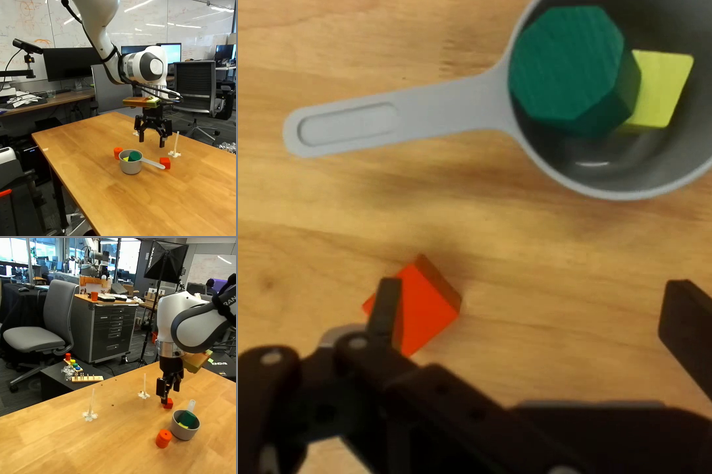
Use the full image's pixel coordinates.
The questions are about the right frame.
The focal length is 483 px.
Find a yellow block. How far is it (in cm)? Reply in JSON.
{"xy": [661, 85], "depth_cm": 18.5}
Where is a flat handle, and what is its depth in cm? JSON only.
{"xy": [413, 115], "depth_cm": 17.6}
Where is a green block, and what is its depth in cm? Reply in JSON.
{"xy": [567, 62], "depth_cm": 15.8}
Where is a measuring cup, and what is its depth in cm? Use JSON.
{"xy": [702, 132], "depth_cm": 18.5}
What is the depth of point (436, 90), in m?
0.174
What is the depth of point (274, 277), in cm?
25.2
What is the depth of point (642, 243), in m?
0.232
